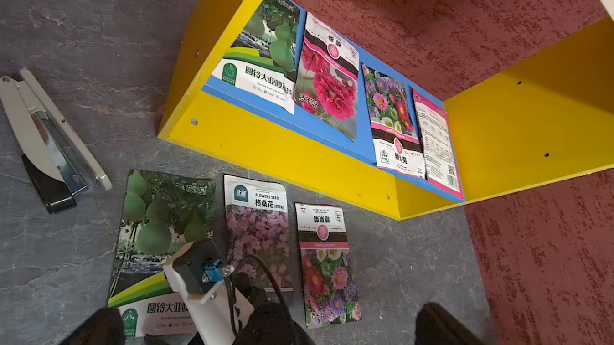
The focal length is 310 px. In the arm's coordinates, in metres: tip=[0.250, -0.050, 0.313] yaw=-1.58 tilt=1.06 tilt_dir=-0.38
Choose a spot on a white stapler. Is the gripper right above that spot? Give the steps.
White stapler: at (47, 141)
Going straight down, the gripper lands at: (112, 319)
Error right in the picture ≈ -0.101 m
Error up in the picture ≈ 0.157 m
Picture right, in the arm's axes = (cos(yaw), sin(yaw)) = (cos(-1.58), sin(-1.58)) = (-0.009, -1.000)
Picture up, in the arm's axes = (-sin(yaw), cos(yaw)) = (1.000, -0.009)
Move = error right × picture right + error up × picture up = -0.101 × (-0.009, -1.000) + 0.157 × (1.000, -0.009) = (0.158, 0.100) m
New position = tip + move = (0.250, -0.050) + (0.158, 0.100) = (0.408, 0.050) m
Distance to move = √(0.158² + 0.100²) = 0.187 m
Lined up (within 0.02 m)? 0.187 ≥ 0.02, so no
